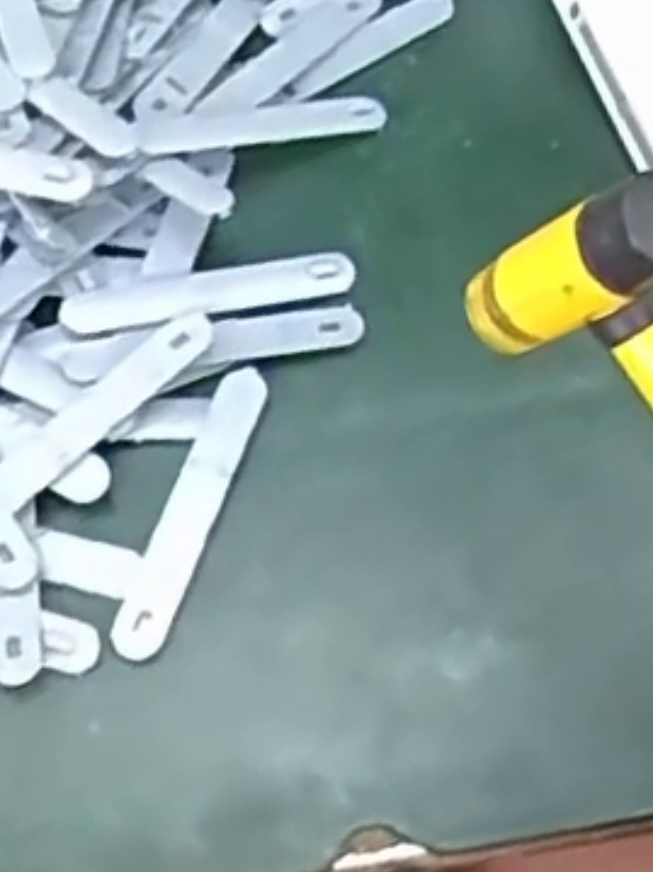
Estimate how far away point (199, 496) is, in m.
0.410
